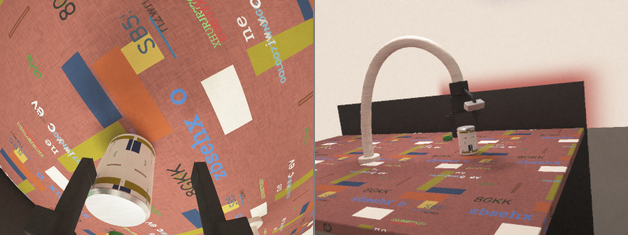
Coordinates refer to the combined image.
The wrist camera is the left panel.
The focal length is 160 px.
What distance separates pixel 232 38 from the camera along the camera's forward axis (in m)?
0.16

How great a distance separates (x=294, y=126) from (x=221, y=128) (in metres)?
0.16

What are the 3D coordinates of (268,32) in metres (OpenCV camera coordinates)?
(0.154, -0.116, 0.152)

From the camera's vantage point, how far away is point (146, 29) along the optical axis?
165 mm

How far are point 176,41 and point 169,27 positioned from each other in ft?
0.06

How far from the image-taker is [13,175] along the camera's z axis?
0.31 m

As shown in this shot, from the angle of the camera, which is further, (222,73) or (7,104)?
(7,104)

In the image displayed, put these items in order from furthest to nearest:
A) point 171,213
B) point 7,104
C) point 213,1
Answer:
1. point 171,213
2. point 7,104
3. point 213,1

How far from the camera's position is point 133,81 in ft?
0.63

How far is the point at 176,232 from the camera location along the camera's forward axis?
0.35 meters

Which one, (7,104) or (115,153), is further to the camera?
(7,104)

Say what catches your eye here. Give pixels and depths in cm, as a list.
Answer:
- can (124, 182): 13.8 cm

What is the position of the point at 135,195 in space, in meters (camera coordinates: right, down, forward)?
(-0.019, 0.072, 0.132)

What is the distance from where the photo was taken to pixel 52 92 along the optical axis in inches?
7.97

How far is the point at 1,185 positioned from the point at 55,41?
526mm

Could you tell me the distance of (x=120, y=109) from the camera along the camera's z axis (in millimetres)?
210

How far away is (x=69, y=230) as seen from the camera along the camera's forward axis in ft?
0.24

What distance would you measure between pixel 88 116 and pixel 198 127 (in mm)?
161
